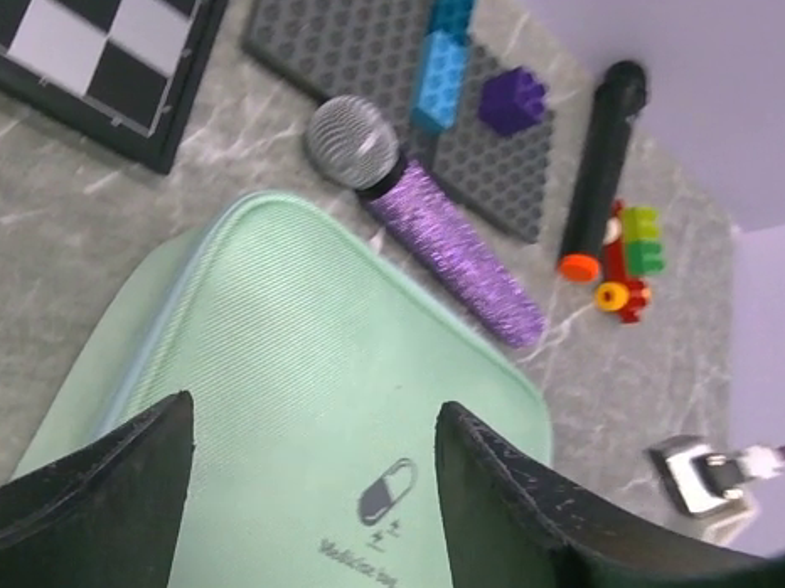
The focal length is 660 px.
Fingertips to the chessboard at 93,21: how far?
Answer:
approx. 0.264 meters
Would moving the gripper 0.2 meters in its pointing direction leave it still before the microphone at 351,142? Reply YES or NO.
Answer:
YES
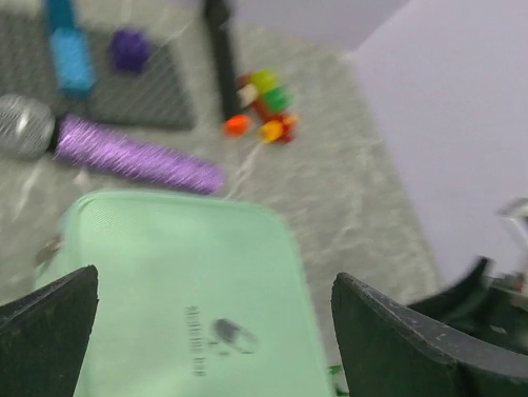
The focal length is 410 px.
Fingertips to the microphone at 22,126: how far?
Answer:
approx. 0.292 meters
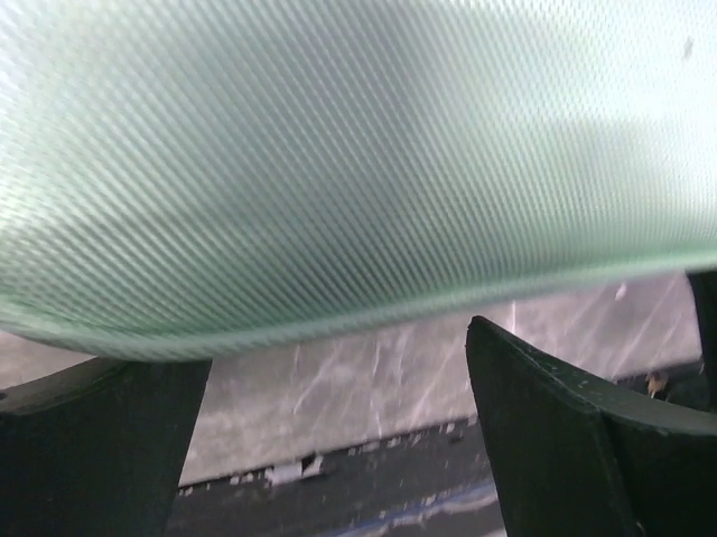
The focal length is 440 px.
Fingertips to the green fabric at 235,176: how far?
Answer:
approx. 0.077 meters
